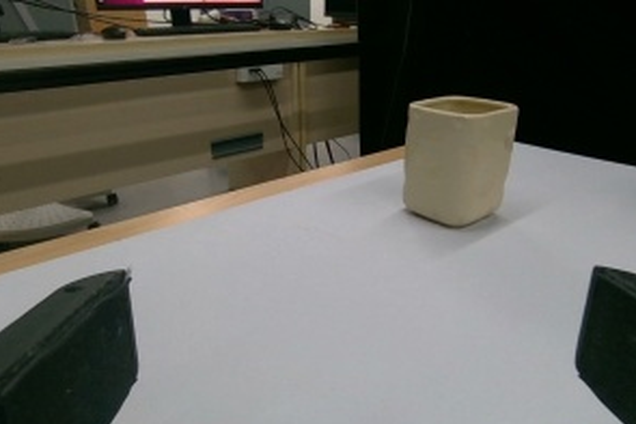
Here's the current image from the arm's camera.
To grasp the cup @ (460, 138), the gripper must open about 9.5 centimetres.
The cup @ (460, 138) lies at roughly 40.2 centimetres from the camera.
